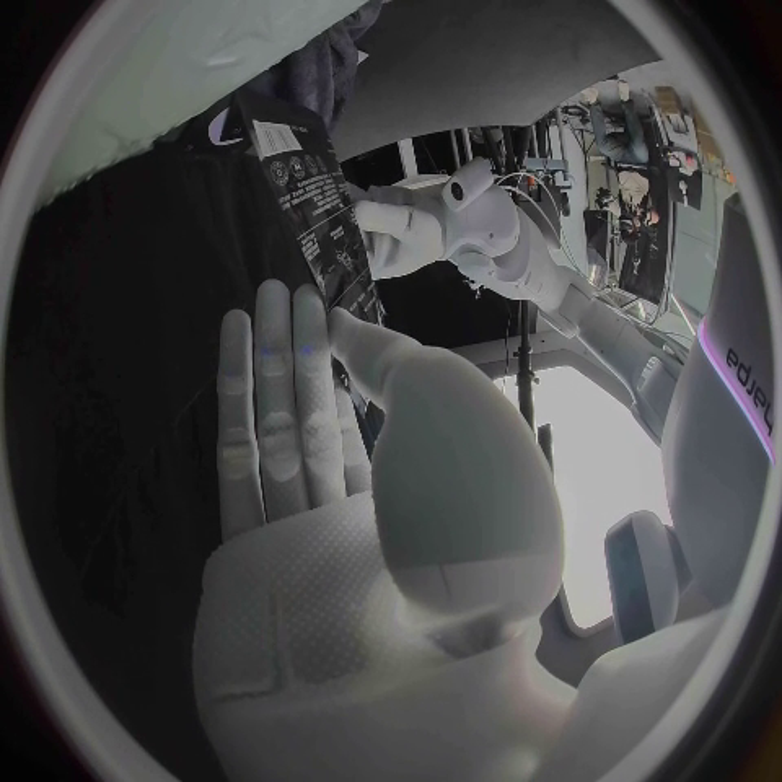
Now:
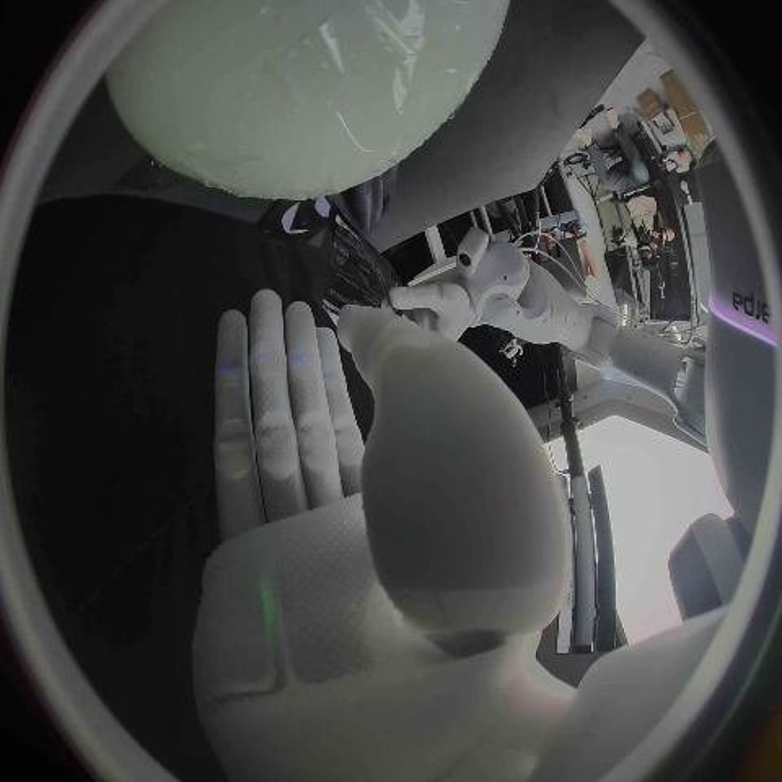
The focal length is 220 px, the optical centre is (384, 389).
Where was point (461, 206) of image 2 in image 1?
[441, 122]
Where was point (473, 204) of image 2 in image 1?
[455, 124]
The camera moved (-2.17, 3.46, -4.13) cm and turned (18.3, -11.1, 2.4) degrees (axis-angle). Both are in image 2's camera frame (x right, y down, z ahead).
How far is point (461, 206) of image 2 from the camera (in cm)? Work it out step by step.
Same point in image 1: (441, 122)
Lens distortion: too large to triangulate
Estimated depth ~ 47.9 cm
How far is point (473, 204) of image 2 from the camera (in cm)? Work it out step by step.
Same point in image 1: (455, 124)
Lens distortion: too large to triangulate
Estimated depth ~ 48.0 cm
